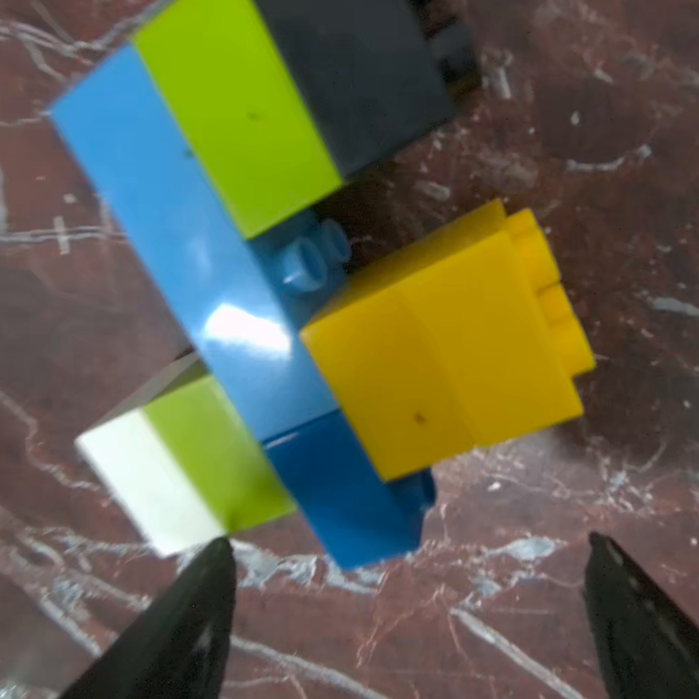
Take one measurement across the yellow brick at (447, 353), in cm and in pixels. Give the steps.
Real size: about 4.4 cm
Opposite edges: (342, 409), (563, 293)
Size in pixels = sqrt((563 - 342)^2 + (409 - 293)^2) = 250 px
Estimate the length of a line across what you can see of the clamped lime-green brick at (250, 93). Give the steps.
Real size: about 2.0 cm
Opposite edges: (181, 128), (288, 74)
Size in pixels = sqrt((288 - 181)^2 + (128 - 74)^2) = 120 px
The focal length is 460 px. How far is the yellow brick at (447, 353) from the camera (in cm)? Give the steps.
Depth = focal length * real size / size in pixels = 460 * 4.4 / 250 = 8.1 cm
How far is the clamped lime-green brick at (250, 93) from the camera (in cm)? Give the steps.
Depth = focal length * real size / size in pixels = 460 * 2.0 / 120 = 7.7 cm
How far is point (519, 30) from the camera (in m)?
0.086
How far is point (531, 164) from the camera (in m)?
0.094
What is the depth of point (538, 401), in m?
0.078
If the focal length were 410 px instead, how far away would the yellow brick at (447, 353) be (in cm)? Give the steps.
Depth = focal length * real size / size in pixels = 410 * 4.4 / 250 = 7.2 cm
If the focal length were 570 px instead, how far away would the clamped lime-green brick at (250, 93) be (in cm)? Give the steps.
Depth = focal length * real size / size in pixels = 570 * 2.0 / 120 = 9.5 cm
